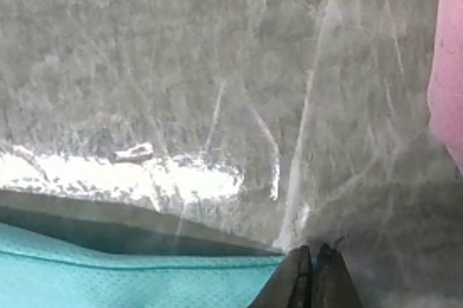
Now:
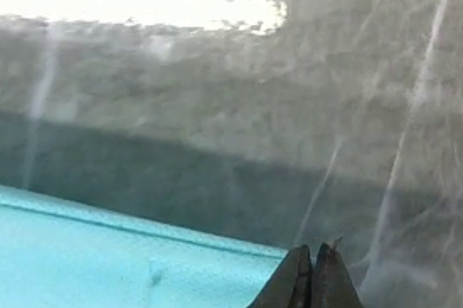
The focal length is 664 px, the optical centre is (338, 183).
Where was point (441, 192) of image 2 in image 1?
[372, 151]
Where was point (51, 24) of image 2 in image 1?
out of view
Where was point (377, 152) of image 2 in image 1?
[277, 99]
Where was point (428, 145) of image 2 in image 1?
[348, 86]
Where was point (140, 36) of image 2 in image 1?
out of view
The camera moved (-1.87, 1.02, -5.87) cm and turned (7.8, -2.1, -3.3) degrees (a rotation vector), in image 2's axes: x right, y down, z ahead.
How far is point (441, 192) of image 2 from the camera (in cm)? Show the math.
In image 1: (372, 151)
Lens distortion: small
Corrected for the turn = (372, 151) rotated by (-7.8, 2.1, 3.3) degrees = (396, 244)
Shift in y = 244 - 192 = 52 px
Pixels from centre = 244 - 183 = 61 px
Depth = (focal length * move down - pixels from centre * move ahead) / shift = (664 * 1.02 - 61 * (-5.87)) / 52 = (677.28 - (-358.07)) / 52 = 1035.35 / 52 = 19.9 cm
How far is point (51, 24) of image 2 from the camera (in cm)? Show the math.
In image 1: out of view, so can't triangulate
Estimated depth ~ 20.5 cm
